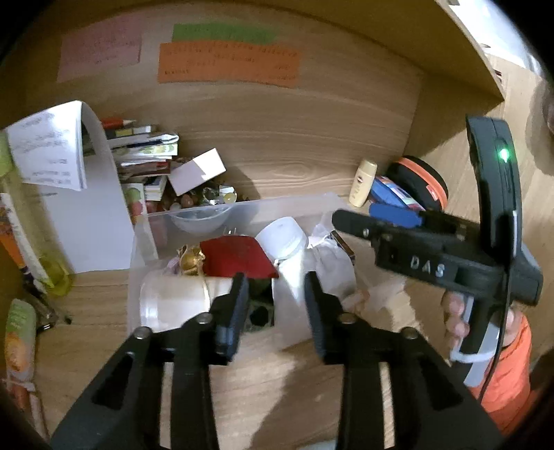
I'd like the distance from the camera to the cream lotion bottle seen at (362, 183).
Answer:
It's roughly 403 millimeters from the lens.
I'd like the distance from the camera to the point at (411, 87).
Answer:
It's roughly 334 millimeters from the lens.
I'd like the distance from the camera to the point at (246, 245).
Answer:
It's roughly 213 millimeters from the lens.
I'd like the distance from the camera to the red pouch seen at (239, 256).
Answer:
It's roughly 183 millimeters from the lens.
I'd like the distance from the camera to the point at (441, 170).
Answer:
It's roughly 349 millimeters from the lens.
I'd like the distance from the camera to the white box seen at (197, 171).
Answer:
It's roughly 250 millimeters from the lens.
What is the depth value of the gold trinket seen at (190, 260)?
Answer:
The depth is 161 millimeters.
